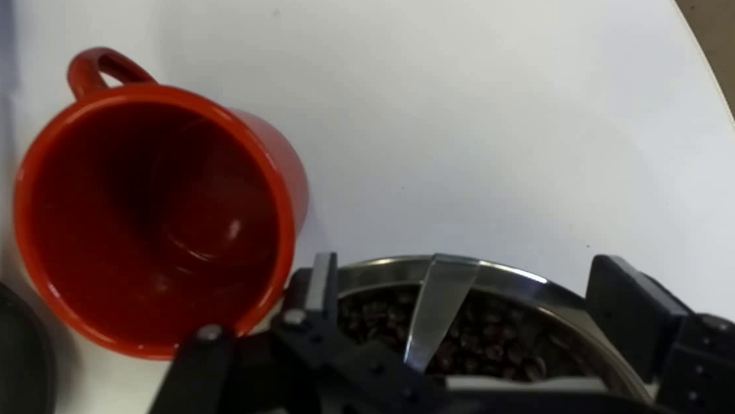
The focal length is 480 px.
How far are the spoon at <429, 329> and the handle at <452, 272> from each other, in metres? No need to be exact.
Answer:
It comes to 0.03 metres.
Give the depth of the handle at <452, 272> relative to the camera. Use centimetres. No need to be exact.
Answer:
21 centimetres.
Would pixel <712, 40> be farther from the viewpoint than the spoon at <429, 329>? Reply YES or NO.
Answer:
YES.
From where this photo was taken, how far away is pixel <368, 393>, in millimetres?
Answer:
Estimated at 85 millimetres.
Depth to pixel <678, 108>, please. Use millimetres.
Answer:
221 millimetres.
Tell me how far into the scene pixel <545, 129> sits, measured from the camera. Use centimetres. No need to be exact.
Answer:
About 23 centimetres.
